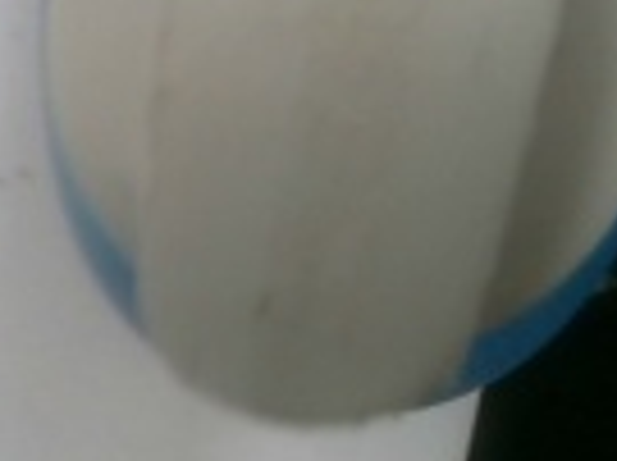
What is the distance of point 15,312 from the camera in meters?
0.326

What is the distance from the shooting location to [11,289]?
1.063 feet

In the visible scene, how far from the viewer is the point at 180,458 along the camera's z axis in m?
0.341

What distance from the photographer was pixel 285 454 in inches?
13.56

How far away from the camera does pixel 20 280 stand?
32.4cm
